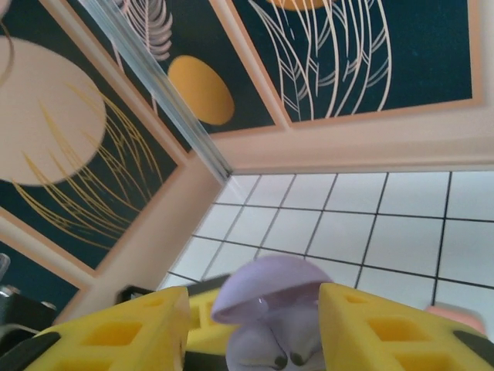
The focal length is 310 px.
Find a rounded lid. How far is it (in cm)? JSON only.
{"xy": [275, 282], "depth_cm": 10.5}
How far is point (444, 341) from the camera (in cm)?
5.9
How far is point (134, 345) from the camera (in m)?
0.060
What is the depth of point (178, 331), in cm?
8.6
